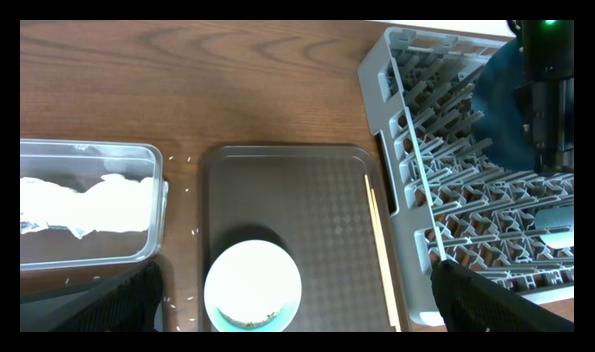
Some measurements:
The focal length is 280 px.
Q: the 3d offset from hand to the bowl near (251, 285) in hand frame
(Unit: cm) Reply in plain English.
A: Your fingertips get to the bowl near (251, 285) if you move the hand 6.4 cm left, 22.7 cm down and 20.4 cm forward.
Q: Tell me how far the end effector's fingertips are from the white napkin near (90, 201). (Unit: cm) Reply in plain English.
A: Right now, the white napkin near (90, 201) is 36.5 cm from the gripper tips.
